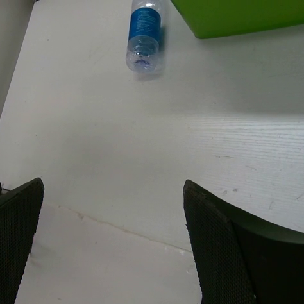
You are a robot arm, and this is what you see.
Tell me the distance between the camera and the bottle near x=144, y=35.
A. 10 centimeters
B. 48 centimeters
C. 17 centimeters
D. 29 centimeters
B
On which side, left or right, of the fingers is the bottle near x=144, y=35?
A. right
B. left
A
